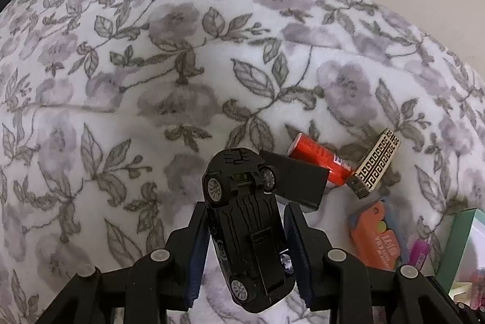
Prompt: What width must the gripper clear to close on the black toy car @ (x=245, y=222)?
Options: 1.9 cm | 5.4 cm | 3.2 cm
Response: 3.2 cm

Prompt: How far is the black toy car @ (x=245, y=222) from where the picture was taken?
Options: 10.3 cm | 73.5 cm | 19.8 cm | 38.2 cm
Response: 10.3 cm

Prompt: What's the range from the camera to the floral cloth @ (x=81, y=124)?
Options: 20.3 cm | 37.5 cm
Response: 20.3 cm

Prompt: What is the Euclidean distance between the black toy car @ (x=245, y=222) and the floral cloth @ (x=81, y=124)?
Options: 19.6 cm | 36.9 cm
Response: 19.6 cm

